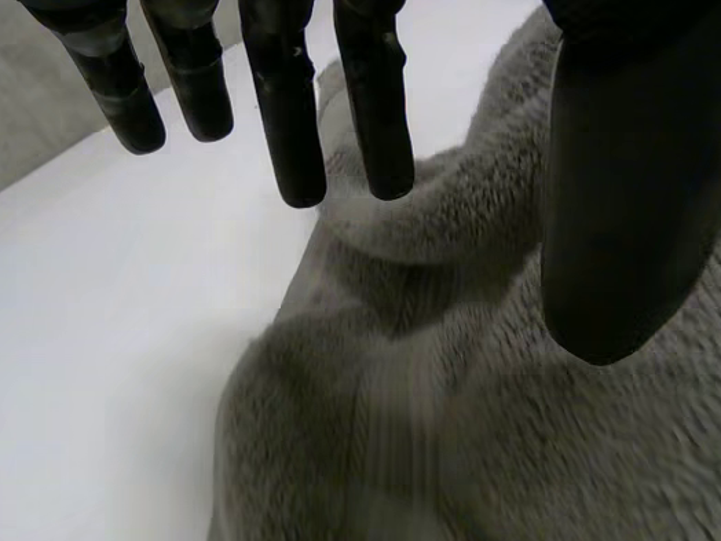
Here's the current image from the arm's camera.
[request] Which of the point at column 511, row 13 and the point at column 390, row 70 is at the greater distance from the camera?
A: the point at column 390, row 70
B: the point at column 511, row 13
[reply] B
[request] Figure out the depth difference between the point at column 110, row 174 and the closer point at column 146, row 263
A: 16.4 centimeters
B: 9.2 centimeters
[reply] A
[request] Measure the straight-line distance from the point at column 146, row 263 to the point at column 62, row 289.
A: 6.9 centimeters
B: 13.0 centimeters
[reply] A
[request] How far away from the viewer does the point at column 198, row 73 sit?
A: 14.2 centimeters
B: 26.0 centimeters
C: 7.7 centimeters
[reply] A
